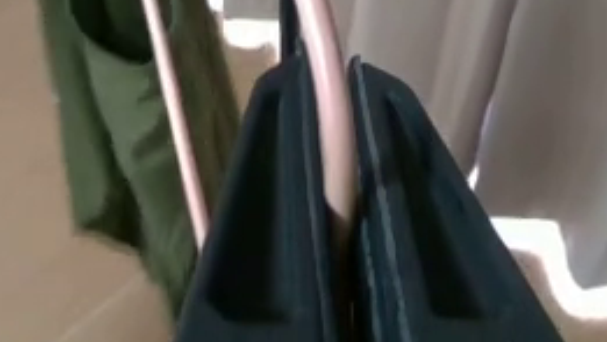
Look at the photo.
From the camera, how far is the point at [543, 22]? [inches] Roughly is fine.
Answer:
roughly 34 inches
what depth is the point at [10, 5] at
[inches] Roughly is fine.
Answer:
roughly 61 inches
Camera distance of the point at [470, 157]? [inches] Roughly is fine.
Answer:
roughly 46 inches
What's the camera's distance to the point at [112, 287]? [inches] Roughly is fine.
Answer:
roughly 48 inches
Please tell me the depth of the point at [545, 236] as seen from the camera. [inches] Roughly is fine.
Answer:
roughly 46 inches
